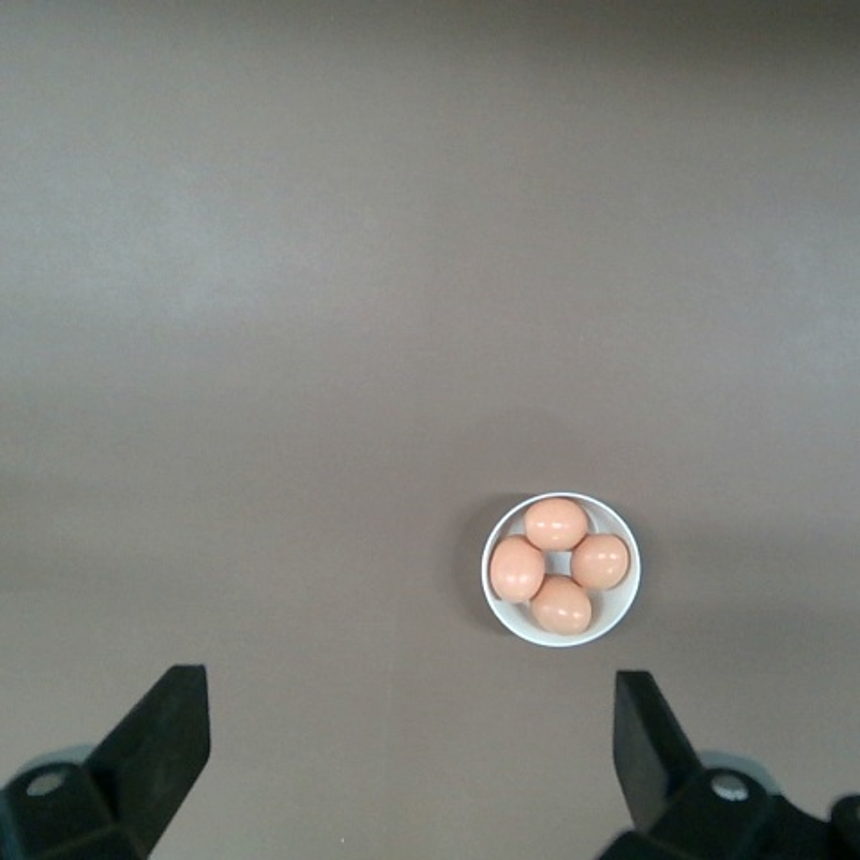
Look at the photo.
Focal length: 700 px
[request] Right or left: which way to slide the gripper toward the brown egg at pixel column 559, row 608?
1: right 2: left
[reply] 1
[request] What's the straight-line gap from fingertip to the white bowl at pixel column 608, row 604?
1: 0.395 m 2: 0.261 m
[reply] 1
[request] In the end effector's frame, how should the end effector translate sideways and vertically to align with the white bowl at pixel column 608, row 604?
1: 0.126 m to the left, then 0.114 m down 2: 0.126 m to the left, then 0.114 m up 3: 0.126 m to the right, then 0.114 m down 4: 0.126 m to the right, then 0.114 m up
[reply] 3
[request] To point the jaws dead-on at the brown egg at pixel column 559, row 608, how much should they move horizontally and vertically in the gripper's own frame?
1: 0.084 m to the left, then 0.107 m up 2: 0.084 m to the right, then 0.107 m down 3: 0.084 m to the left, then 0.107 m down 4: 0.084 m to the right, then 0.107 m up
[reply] 2
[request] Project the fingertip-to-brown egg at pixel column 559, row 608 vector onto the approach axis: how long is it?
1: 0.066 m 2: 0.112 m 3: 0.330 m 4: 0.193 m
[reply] 3
